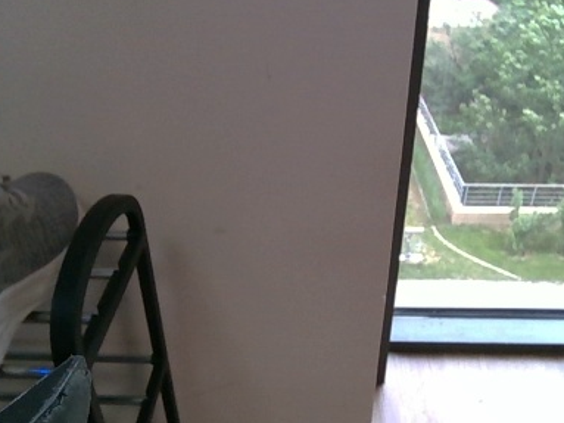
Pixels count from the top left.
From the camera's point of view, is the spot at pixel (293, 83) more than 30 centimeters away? yes
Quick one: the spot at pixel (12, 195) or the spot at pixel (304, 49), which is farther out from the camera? the spot at pixel (304, 49)
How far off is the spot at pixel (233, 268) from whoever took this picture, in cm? 58.7 centimeters
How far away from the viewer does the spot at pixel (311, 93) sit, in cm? 50.2 centimeters
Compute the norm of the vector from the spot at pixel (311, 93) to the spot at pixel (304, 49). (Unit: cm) 3.7 centimeters
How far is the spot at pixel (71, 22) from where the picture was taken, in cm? 47.3 centimeters
